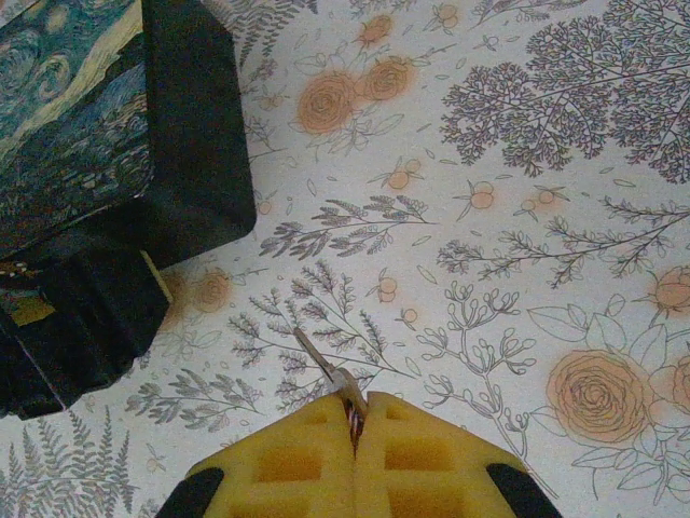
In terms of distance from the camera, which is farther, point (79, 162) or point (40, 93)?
point (40, 93)

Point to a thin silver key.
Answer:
(323, 365)

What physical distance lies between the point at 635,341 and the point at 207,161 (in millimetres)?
229

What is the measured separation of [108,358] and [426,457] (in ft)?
0.620

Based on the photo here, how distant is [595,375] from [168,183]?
0.215 meters

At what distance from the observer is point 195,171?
0.225 meters

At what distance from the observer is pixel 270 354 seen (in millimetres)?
248

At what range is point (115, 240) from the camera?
0.230 meters

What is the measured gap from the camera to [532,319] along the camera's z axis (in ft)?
0.645

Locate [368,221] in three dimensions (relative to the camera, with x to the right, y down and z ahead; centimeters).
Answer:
(1.1, -2.1, 24.2)

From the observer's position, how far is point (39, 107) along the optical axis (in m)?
0.247

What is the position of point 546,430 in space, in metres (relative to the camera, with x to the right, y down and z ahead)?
(0.088, 0.076, 0.185)

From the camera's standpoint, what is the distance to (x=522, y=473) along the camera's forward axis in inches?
2.42

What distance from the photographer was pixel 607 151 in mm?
199

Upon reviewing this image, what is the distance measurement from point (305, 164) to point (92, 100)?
0.123 meters

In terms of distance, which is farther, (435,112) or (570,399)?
(435,112)

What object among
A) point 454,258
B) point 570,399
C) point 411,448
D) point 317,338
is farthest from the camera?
point 317,338

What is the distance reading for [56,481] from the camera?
29.5 cm
